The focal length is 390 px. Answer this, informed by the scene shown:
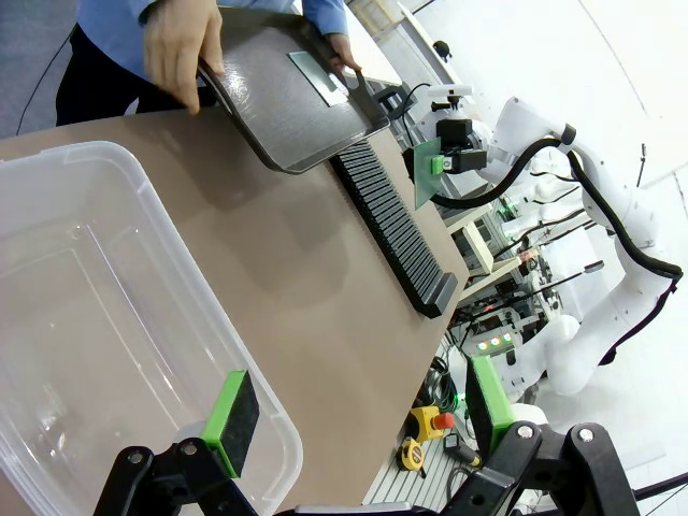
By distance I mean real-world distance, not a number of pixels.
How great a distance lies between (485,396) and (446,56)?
3.723 metres

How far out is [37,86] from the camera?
1.106 metres

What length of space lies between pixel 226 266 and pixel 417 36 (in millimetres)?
3809

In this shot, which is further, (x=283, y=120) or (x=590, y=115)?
(x=590, y=115)

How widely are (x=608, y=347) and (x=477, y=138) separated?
0.597 metres

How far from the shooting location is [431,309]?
0.782m

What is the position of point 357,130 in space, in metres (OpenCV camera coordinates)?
(0.024, -0.241, 0.677)

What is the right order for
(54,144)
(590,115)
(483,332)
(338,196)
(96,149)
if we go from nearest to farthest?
(96,149) → (54,144) → (338,196) → (483,332) → (590,115)

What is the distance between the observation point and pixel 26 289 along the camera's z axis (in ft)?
0.851

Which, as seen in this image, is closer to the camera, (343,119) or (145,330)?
(145,330)

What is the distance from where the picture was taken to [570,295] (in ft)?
7.443

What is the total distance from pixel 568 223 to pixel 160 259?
304.3cm

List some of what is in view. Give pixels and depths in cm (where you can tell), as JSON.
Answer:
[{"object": "lighter PCB", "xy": [317, 76], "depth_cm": 65.5}, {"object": "rack", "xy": [393, 226], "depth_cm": 82.5}, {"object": "dark green PCB", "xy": [426, 178]}]

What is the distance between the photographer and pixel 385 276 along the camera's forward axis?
74.7cm

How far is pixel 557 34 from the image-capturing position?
304.2 cm

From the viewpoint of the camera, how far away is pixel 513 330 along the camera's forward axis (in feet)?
9.064

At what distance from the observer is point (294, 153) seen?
52.0 centimetres

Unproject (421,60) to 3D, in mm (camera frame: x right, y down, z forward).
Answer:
(793, -2072, 3560)
